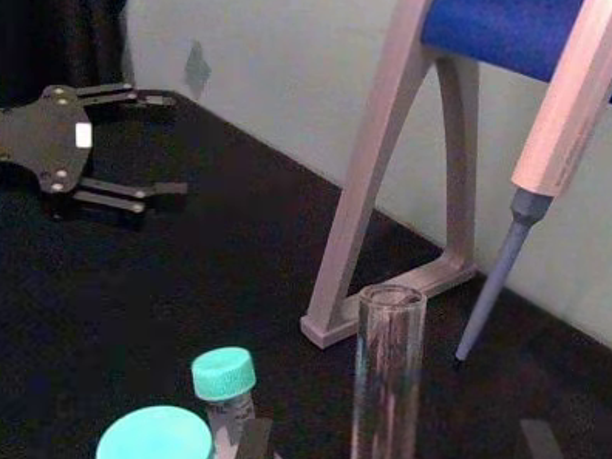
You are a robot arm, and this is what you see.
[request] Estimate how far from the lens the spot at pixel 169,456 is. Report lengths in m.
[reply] 0.185 metres.
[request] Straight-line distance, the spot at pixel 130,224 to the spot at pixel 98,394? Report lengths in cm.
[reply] 10.6 centimetres.
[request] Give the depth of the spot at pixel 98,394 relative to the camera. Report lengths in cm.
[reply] 37.5 centimetres.
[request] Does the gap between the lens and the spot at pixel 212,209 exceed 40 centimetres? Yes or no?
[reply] Yes.
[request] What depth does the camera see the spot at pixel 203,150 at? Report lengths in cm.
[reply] 70.9 centimetres.
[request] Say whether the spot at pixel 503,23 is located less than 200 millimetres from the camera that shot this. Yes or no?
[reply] No.
